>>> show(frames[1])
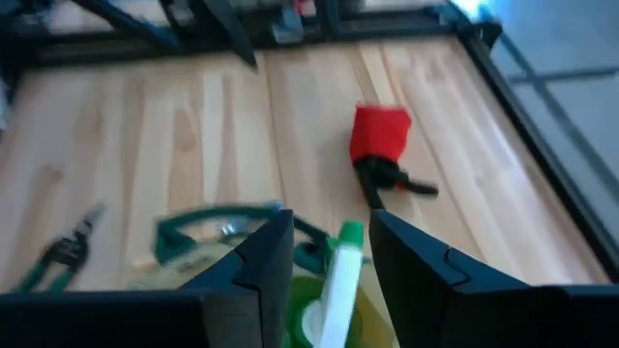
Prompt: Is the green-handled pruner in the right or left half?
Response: left

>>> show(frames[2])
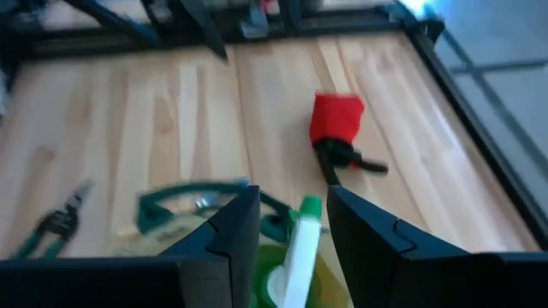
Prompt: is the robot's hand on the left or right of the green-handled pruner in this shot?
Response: right

